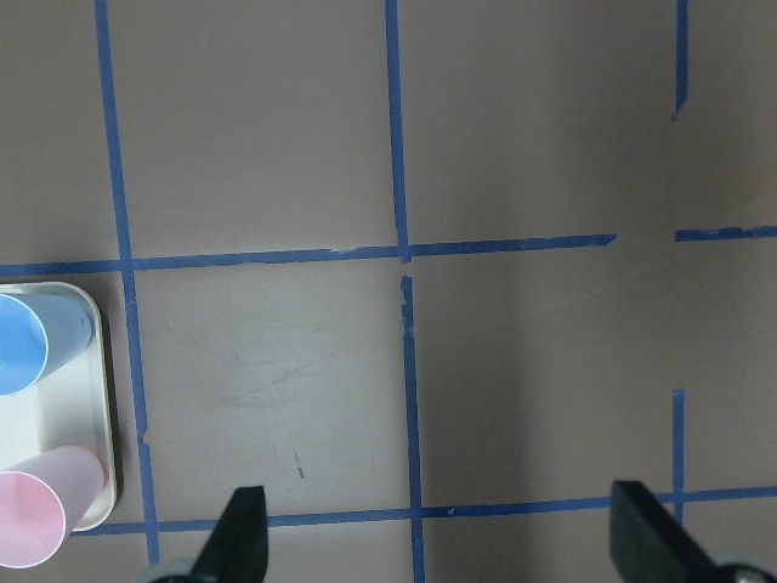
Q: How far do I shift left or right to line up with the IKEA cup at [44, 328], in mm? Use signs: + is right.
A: -264
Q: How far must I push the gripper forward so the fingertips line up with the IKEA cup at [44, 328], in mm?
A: 248
